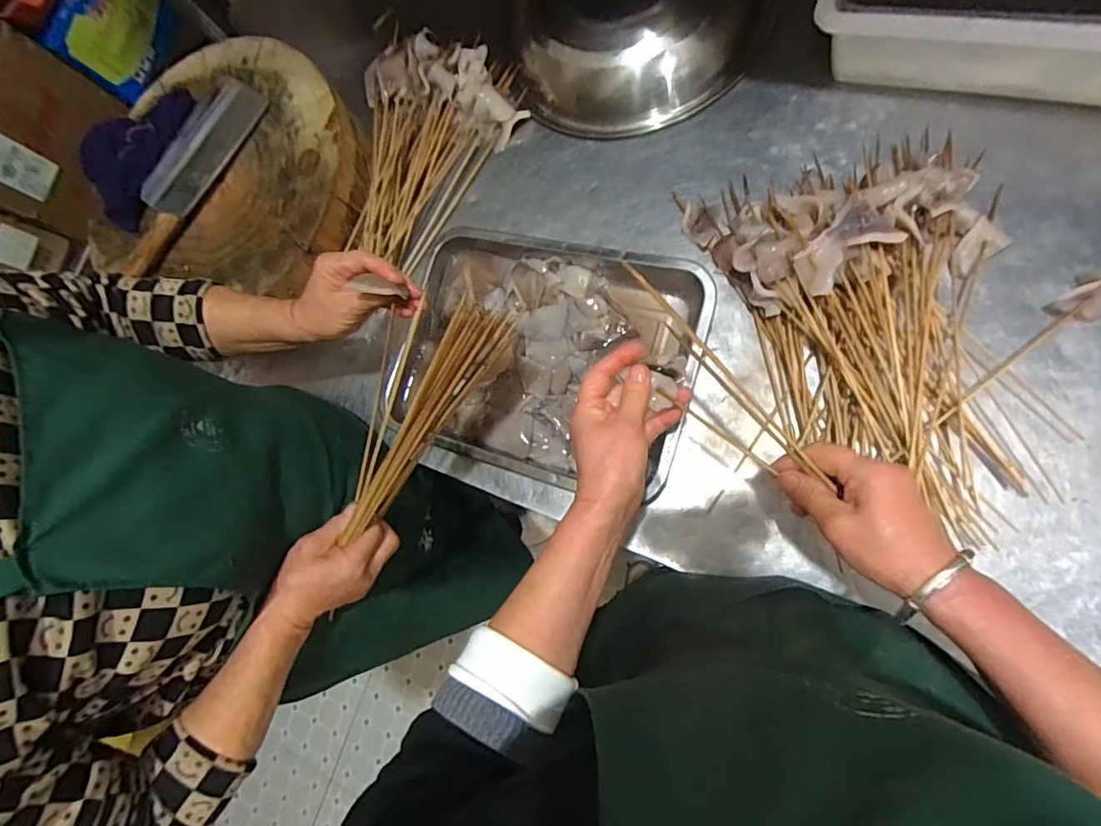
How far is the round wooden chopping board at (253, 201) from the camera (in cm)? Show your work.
Endpoints: (91, 223), (356, 222)
Actual size ~ 35.0 cm
Apparent size = sqrt((356 - 91)**2 + (223 - 222)**2) = 265 px
Focal length ~ 530 px
Distance from the camera = focal length * actual size / apparent size = 530 * 35.0 / 265 = 70.0 cm
